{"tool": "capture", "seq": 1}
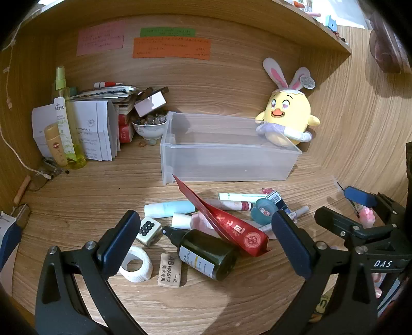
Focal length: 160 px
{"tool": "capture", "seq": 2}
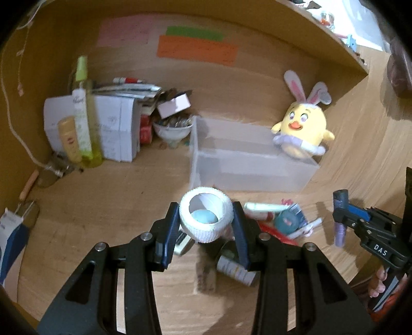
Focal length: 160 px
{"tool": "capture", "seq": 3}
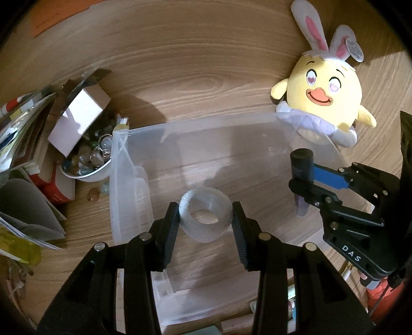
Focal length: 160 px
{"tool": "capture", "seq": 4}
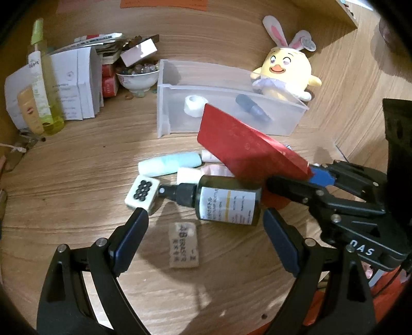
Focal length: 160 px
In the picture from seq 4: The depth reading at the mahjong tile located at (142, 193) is 13.6 cm.
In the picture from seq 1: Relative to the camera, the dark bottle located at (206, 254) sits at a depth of 12.9 cm.
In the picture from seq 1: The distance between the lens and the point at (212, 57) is 36.5 cm.
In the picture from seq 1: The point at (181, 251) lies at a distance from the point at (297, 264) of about 11.5 cm.
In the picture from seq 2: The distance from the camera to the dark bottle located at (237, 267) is 13.1 cm.
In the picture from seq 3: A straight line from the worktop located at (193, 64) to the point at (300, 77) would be 18.7 cm long.
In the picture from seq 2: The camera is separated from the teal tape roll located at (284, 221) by 21.0 cm.
